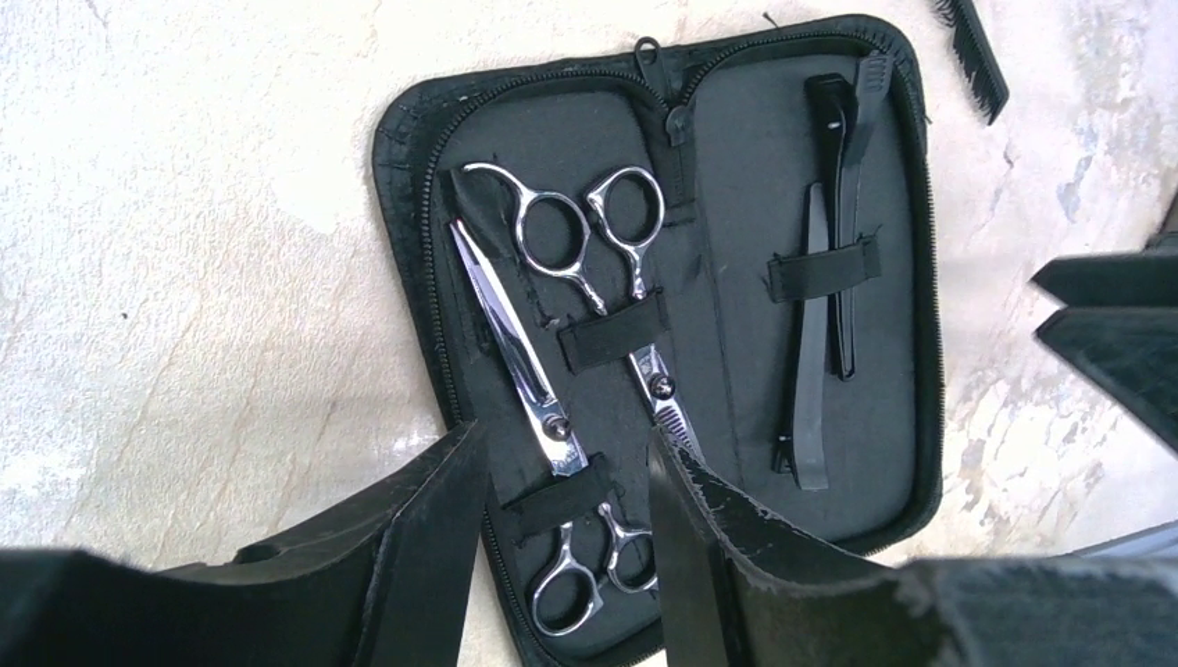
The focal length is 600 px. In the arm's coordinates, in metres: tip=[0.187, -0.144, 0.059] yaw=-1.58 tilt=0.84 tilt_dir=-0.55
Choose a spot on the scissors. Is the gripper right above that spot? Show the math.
Scissors: at (550, 423)
Going straight down, the gripper lands at: (502, 399)
Error right in the image ≈ 0.014 m
Error up in the image ≈ -0.008 m
Image right, in the arm's axes = (cos(yaw), sin(yaw)) = (cos(-1.58), sin(-1.58)) = (-0.009, -1.000)
Image up, in the arm's axes = (-sin(yaw), cos(yaw)) = (1.000, -0.009)
Move = error right * image right + error up * image up = 0.014 * (-0.009, -1.000) + (-0.008) * (1.000, -0.009) = (-0.008, -0.014) m
New position = tip + move = (0.187, -0.144) + (-0.008, -0.014) = (0.179, -0.158) m
Length of the move = sqrt((-0.008)^2 + (-0.014)^2) = 0.016 m
Lined up (within 0.02 m)? 0.016 < 0.02, so yes
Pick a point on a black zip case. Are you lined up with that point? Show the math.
Black zip case: at (709, 111)
Going straight down, the gripper lands at: (502, 399)
Error right in the image ≈ 0.076 m
Error up in the image ≈ 0.094 m
Image right, in the arm's axes = (cos(yaw), sin(yaw)) = (cos(-1.58), sin(-1.58)) = (-0.009, -1.000)
Image up, in the arm's axes = (-sin(yaw), cos(yaw)) = (1.000, -0.009)
Move = error right * image right + error up * image up = 0.076 * (-0.009, -1.000) + 0.094 * (1.000, -0.009) = (0.093, -0.077) m
New position = tip + move = (0.187, -0.144) + (0.093, -0.077) = (0.280, -0.221) m
Length of the move = sqrt(0.093^2 + (-0.077)^2) = 0.121 m
Lined up (within 0.02 m)? 0.121 >= 0.02, so no
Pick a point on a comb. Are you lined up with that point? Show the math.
Comb: at (992, 86)
Going straight down, the gripper lands at: (502, 399)
Error right in the image ≈ 0.260 m
Error up in the image ≈ 0.128 m
Image right, in the arm's axes = (cos(yaw), sin(yaw)) = (cos(-1.58), sin(-1.58)) = (-0.009, -1.000)
Image up, in the arm's axes = (-sin(yaw), cos(yaw)) = (1.000, -0.009)
Move = error right * image right + error up * image up = 0.260 * (-0.009, -1.000) + 0.128 * (1.000, -0.009) = (0.126, -0.261) m
New position = tip + move = (0.187, -0.144) + (0.126, -0.261) = (0.313, -0.405) m
Length of the move = sqrt(0.126^2 + (-0.261)^2) = 0.290 m
Lined up (within 0.02 m)? 0.290 >= 0.02, so no
